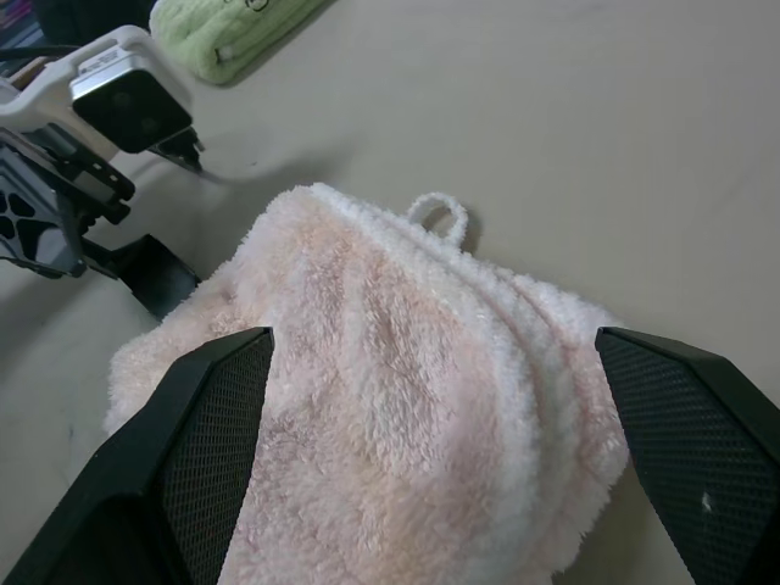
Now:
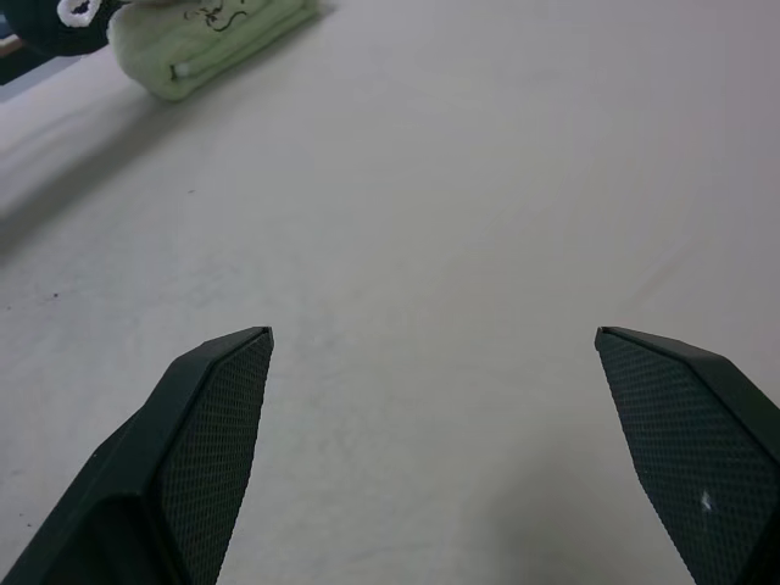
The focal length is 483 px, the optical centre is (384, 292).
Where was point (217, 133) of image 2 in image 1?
[268, 107]
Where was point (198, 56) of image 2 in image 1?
[240, 37]
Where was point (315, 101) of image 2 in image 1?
[359, 67]
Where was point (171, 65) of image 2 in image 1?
[215, 49]
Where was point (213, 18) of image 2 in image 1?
[252, 0]
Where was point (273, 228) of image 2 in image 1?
[338, 185]
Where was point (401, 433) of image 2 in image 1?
hidden
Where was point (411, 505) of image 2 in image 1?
hidden
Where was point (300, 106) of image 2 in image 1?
[345, 73]
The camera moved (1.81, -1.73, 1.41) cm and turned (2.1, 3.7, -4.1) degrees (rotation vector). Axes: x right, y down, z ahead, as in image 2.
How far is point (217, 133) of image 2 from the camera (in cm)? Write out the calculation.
In image 1: (268, 107)
Lens distortion: small
Corrected for the turn = (268, 107) rotated by (-2.1, -3.7, 4.1) degrees = (249, 115)
Parallax in x = 249 - 217 = 32 px
Pixels from centre = 249 - 384 = -135 px
Depth = (focal length * move right - pixels from centre * move ahead) / parallax = (483 * 1.81 - (-135) * 1.41) / 32 = (874.23 - (-190.35)) / 32 = 1064.58 / 32 = 33.3 cm
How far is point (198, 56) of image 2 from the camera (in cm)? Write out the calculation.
In image 1: (240, 37)
Lens distortion: small
Corrected for the turn = (240, 37) rotated by (-2.1, -3.7, 4.1) degrees = (227, 44)
Parallax in x = 227 - 198 = 29 px
Pixels from centre = 227 - 384 = -157 px
Depth = (focal length * move right - pixels from centre * move ahead) / parallax = (483 * 1.81 - (-157) * 1.41) / 29 = (874.23 - (-221.37)) / 29 = 1095.6 / 29 = 37.8 cm
